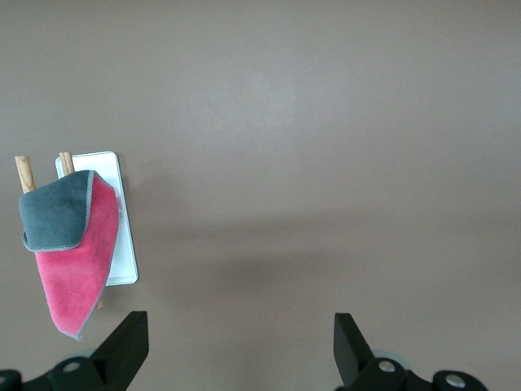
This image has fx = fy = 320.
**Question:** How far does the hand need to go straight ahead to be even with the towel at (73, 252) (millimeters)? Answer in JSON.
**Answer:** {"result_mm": 283}

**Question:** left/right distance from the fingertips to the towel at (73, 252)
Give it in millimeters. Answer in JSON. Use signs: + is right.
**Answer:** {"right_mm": -262}

